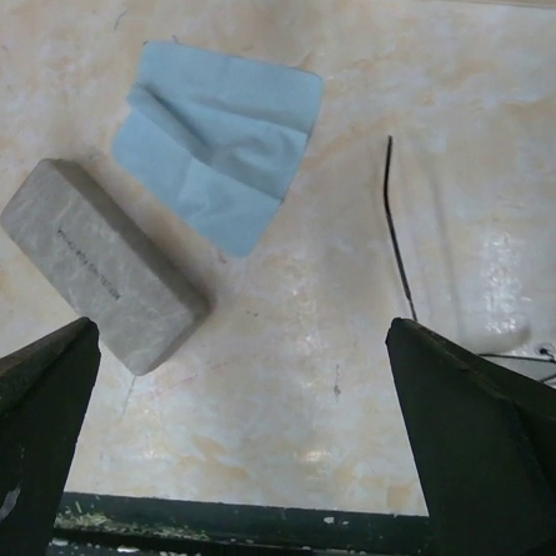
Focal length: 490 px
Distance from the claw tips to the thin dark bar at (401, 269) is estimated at 19.0 centimetres.
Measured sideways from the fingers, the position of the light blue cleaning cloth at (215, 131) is 2.5 centimetres left.
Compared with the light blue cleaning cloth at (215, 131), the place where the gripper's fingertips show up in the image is lower.
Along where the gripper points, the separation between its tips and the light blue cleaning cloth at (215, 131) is 20.6 centimetres.
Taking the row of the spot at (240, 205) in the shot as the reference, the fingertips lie below it.
